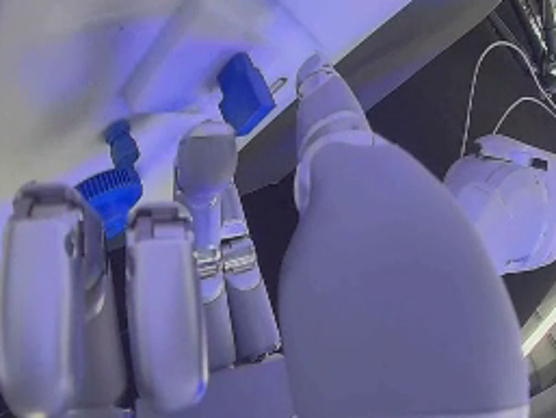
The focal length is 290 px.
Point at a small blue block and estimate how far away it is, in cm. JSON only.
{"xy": [245, 87], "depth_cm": 12.5}
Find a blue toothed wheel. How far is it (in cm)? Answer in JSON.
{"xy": [109, 196], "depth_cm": 15.1}
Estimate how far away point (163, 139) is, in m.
0.168
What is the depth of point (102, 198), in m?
0.148
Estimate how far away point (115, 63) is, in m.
0.093
